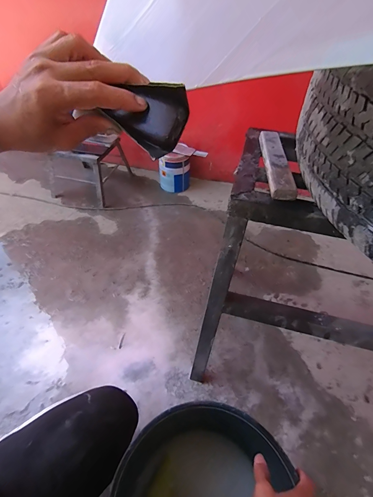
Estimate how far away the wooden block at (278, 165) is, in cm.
53.3
